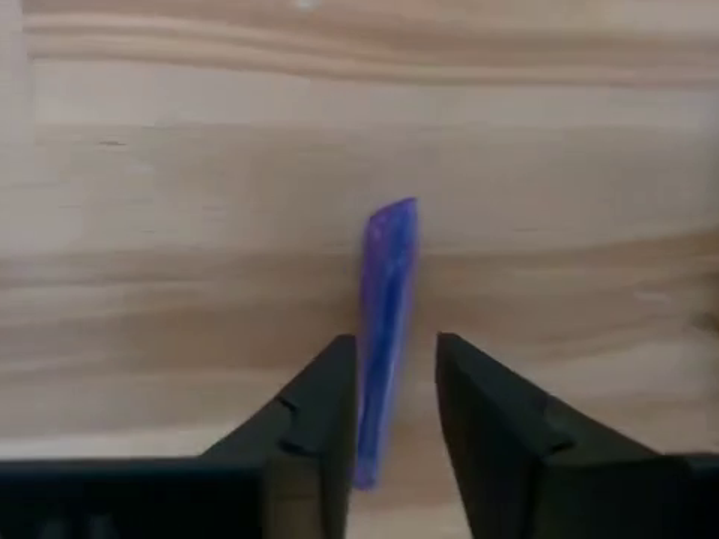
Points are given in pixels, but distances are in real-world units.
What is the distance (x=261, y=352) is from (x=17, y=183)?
3.34 inches

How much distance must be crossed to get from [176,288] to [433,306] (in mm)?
82

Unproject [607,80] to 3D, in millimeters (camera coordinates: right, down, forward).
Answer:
(85, -65, 166)

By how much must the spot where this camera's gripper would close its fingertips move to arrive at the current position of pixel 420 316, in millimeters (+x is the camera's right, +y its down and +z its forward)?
(11, -3, 52)

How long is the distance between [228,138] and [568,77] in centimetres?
11.4

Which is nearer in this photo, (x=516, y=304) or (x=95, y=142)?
(x=95, y=142)

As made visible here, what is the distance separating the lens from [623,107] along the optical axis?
168 millimetres

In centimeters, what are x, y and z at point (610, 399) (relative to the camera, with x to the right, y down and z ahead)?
(9.3, 4.8, 18.0)

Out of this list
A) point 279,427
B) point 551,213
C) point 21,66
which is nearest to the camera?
point 279,427

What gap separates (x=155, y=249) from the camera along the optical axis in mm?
143

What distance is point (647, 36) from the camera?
0.168m

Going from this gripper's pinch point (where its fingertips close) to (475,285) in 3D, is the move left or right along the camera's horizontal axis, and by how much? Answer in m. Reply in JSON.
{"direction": "right", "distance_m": 0.030}

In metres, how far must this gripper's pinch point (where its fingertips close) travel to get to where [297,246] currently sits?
0.056

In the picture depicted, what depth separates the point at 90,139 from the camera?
0.450ft

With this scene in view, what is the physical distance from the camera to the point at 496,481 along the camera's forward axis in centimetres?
7.1

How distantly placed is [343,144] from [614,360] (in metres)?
0.125

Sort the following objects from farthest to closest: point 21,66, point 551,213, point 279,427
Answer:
point 551,213 > point 21,66 > point 279,427

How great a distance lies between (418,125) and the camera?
0.155 metres

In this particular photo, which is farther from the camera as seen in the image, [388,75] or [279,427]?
[388,75]

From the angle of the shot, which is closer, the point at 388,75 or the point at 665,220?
the point at 388,75

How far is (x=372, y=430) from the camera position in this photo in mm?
146

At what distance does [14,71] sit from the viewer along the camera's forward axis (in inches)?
5.20

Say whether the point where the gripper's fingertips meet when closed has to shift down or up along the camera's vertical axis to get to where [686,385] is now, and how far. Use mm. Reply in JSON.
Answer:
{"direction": "down", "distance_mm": 25}

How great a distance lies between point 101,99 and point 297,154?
0.188 ft

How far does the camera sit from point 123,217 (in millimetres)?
141

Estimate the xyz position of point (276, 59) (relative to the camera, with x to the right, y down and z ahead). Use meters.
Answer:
(-0.025, -0.062, 0.144)

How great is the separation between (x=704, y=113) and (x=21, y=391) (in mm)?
243
